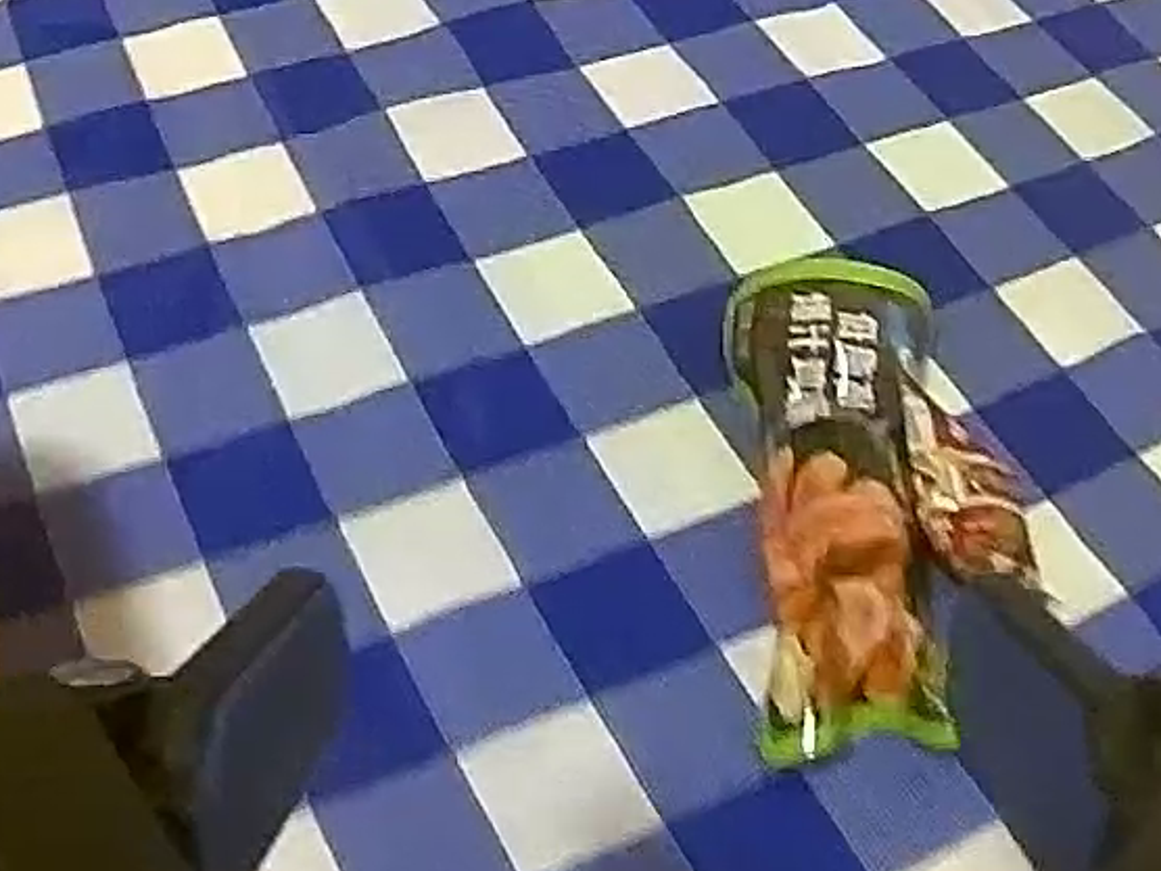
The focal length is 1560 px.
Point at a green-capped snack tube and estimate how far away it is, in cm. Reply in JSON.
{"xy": [896, 500], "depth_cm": 28.9}
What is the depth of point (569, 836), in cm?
25.7
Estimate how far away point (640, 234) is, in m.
0.369
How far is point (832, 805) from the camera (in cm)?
26.6
